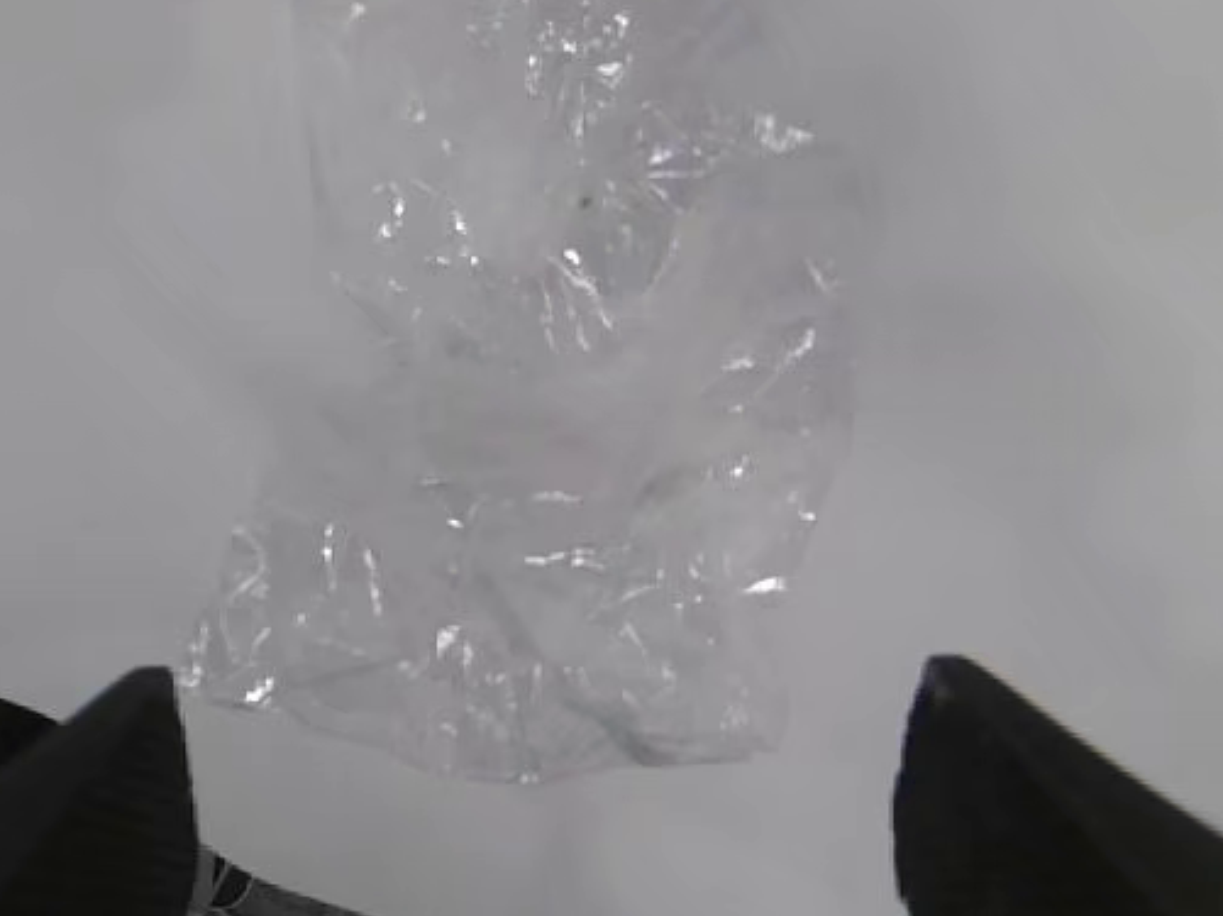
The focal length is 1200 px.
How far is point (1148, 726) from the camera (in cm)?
23.6
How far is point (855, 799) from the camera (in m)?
0.245
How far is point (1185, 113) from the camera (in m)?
0.190
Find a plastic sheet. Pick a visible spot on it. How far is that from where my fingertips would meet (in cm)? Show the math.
Where the fingertips would meet: pixel (538, 697), depth ≈ 12.1 cm
Plastic sheet: pixel (508, 563), depth ≈ 22.5 cm
Ahead = object depth − fingertip depth = 22.5 − 12.1 = 10.4 cm
Right of the fingertips ≈ -0.7 cm
Down from the fingertips ≈ -0.3 cm
Distance = √(ahead² + right² + down²) = √(10.4² + (-0.7)² + (-0.3)²) = 10.4 cm
